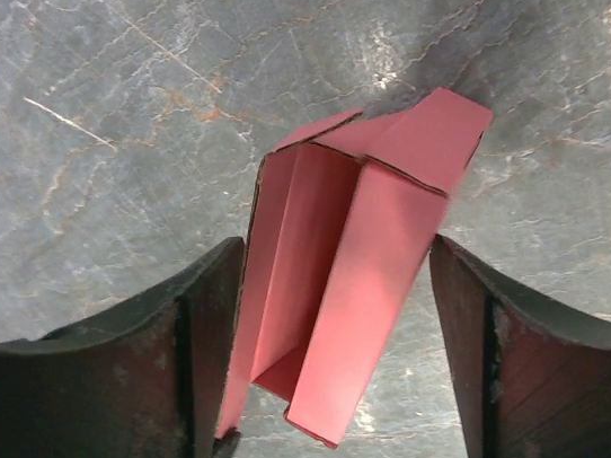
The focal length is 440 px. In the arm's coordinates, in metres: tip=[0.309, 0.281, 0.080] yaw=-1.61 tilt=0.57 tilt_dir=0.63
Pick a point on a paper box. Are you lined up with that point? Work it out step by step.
Paper box: pixel (334, 213)
Going straight down, the gripper lands at: (389, 175)
Offset right in the picture ~ -0.010 m
Offset up in the picture ~ 0.000 m
Picture right, in the arm's axes = (cos(yaw), sin(yaw)) = (cos(-1.61), sin(-1.61)) = (-0.039, -0.999)
Picture up, in the arm's axes = (-sin(yaw), cos(yaw)) = (0.999, -0.039)
Move = offset right * picture right + offset up * picture up = -0.010 * (-0.039, -0.999) + 0.000 * (0.999, -0.039) = (0.000, 0.010) m
Goal = tip + move = (0.309, 0.281) + (0.000, 0.010) = (0.309, 0.291) m
Length of the move = sqrt(0.000**2 + 0.010**2) = 0.010 m
Lined up (within 0.02 m)? 0.010 < 0.02, so yes
